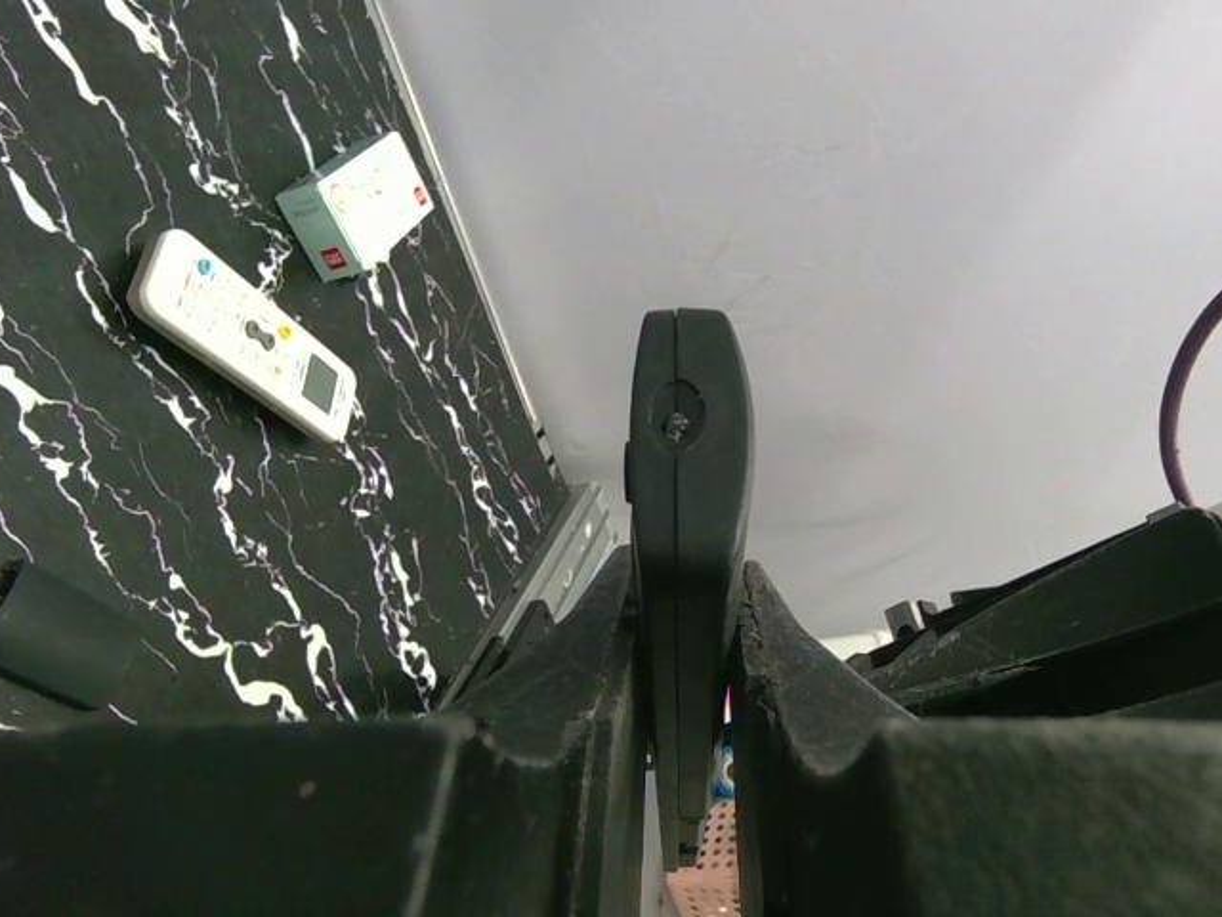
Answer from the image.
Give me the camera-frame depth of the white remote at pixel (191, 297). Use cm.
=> about 37.6cm
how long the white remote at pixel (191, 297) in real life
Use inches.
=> about 5.2in
